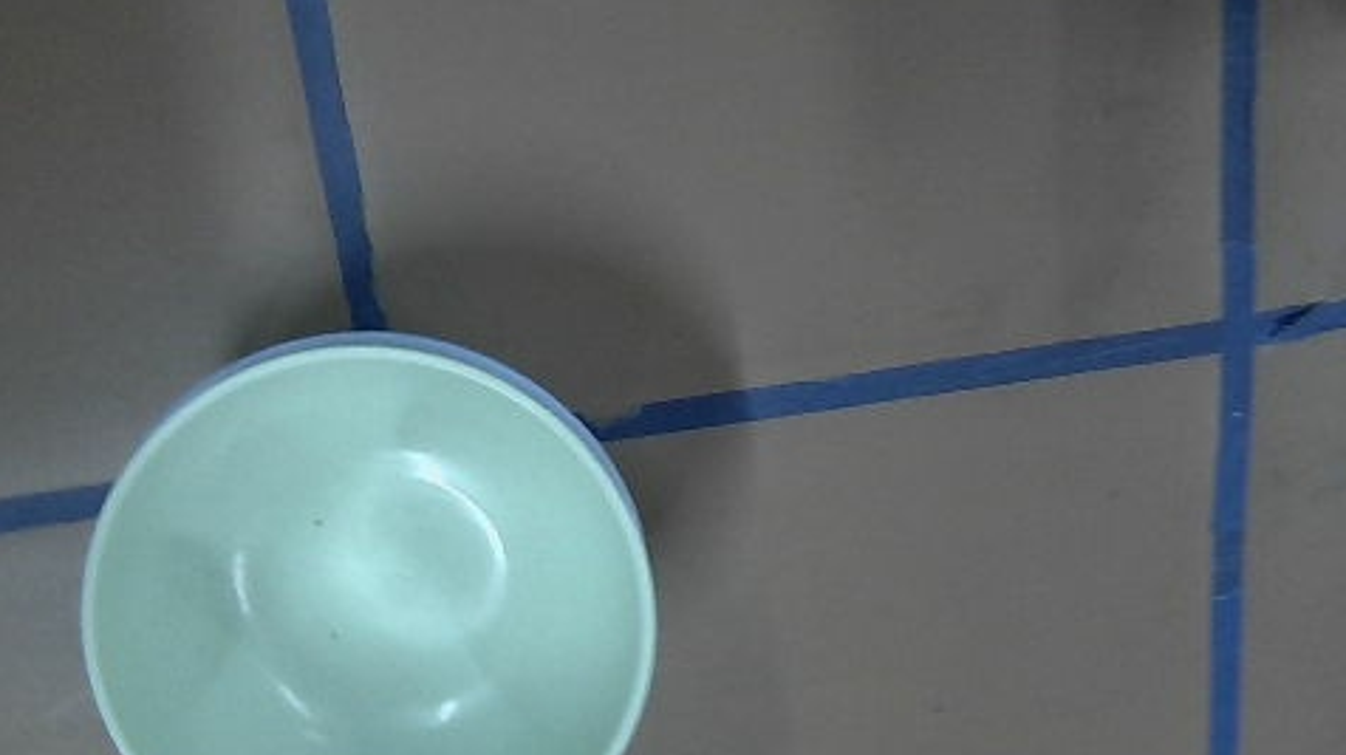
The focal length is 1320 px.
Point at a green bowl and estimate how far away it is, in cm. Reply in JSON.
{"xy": [369, 589], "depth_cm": 37.2}
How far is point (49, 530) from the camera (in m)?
0.375
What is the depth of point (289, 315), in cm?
36.0
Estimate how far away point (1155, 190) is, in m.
0.365
